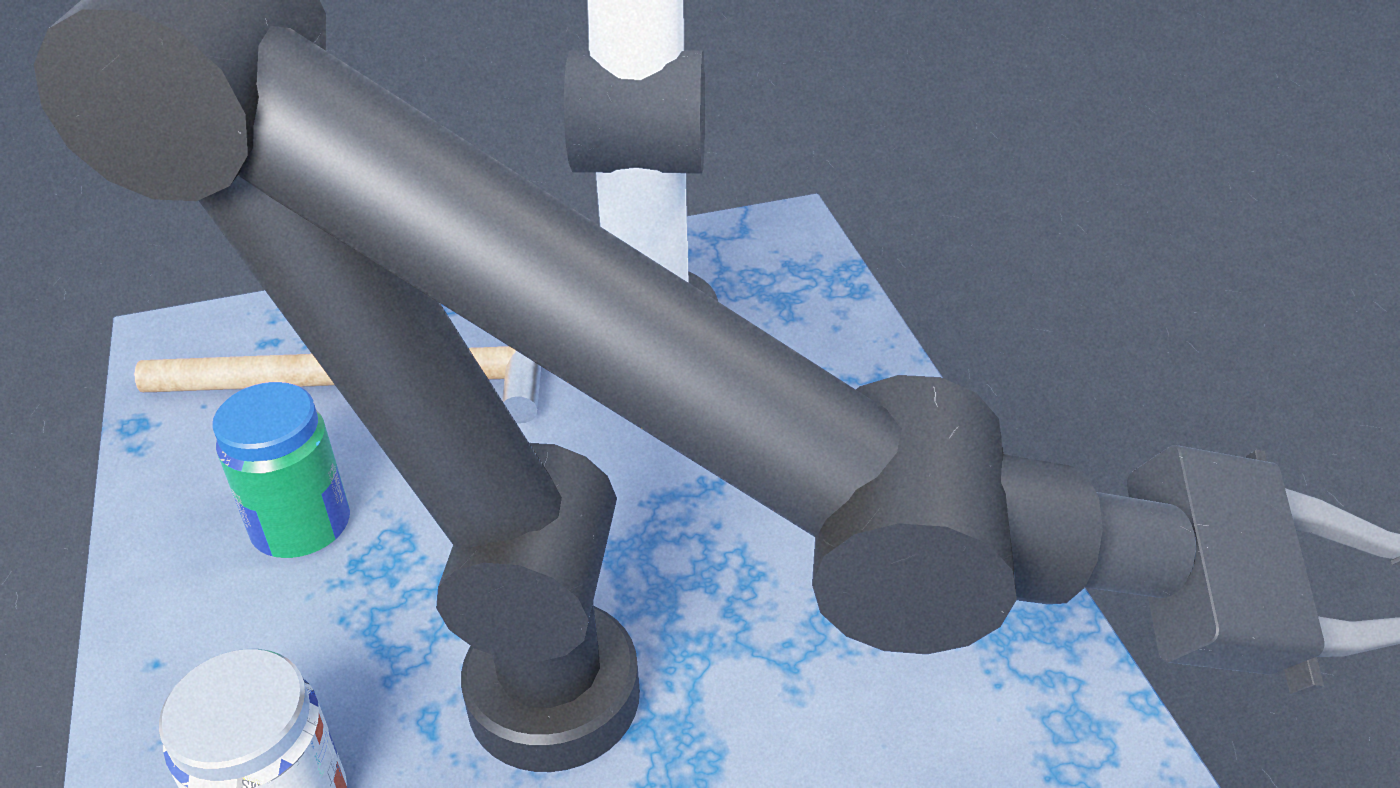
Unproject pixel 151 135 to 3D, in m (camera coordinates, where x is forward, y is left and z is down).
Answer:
(0.454, 0.201, -0.095)

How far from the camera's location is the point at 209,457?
89.8 cm

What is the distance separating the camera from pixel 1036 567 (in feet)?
1.626

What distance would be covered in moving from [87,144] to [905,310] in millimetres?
1795

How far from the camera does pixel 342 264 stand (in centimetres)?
51.0

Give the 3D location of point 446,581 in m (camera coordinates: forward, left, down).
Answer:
(0.607, 0.124, 0.092)

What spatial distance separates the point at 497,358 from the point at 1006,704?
1.465 ft

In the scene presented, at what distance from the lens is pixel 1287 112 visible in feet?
8.699

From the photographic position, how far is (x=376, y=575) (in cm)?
81.2

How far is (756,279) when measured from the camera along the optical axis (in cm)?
105.0

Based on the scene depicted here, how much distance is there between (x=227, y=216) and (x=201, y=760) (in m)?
0.275

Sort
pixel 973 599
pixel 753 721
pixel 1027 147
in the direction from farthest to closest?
pixel 1027 147, pixel 753 721, pixel 973 599

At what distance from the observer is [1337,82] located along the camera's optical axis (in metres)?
2.748

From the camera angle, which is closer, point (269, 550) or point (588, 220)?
point (588, 220)

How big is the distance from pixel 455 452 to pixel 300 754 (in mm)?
186

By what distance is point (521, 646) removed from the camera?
0.635 m

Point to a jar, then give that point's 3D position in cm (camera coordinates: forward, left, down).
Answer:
(281, 469), at (76.7, 25.9, 4.7)

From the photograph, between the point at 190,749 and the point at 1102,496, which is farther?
the point at 190,749
